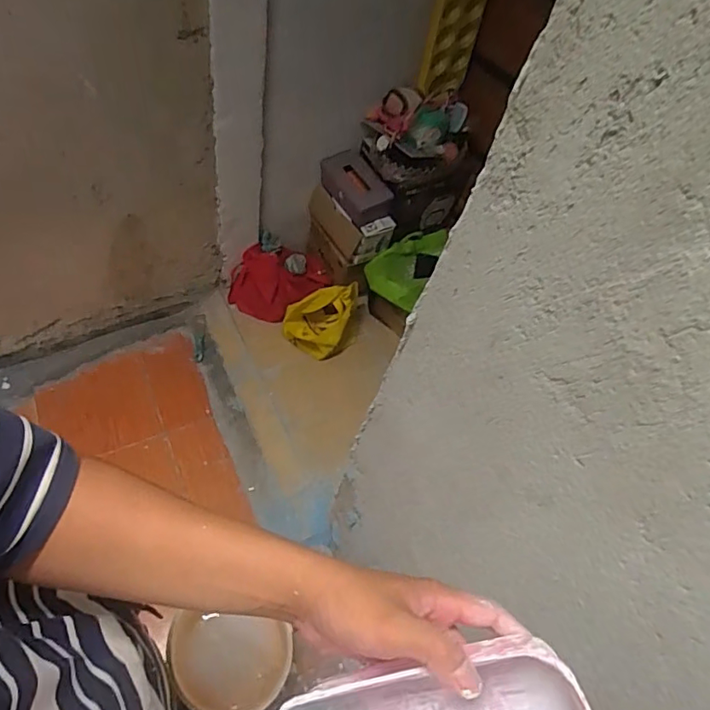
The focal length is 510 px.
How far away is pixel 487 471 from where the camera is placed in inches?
26.66

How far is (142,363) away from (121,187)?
574 mm

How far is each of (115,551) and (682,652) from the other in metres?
0.485

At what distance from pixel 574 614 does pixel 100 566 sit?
509 millimetres

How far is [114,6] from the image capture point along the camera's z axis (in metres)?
0.839

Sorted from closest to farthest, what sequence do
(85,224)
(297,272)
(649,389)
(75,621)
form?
(75,621)
(649,389)
(85,224)
(297,272)

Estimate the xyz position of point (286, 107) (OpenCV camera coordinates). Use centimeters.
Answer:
(-20.6, -72.9, 145.8)

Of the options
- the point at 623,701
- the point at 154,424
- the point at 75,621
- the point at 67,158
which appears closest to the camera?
the point at 75,621

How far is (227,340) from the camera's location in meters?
1.661

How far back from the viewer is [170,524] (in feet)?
1.170

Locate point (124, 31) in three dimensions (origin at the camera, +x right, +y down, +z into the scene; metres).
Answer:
(-0.451, -0.632, 0.915)

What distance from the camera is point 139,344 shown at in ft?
5.381

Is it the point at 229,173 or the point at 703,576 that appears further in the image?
the point at 229,173

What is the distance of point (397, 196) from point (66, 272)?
1.014 metres

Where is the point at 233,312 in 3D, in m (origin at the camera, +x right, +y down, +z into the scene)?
(-0.414, -0.146, 1.678)

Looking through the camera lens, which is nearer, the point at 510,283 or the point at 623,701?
the point at 510,283

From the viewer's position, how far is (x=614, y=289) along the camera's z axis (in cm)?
43.5

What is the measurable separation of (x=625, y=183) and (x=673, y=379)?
148 mm

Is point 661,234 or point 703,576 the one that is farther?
point 703,576

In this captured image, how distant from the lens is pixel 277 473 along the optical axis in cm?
147.1

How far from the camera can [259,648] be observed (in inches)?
29.82

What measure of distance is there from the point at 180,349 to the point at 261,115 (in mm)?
776

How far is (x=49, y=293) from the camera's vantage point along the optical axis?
1412 millimetres
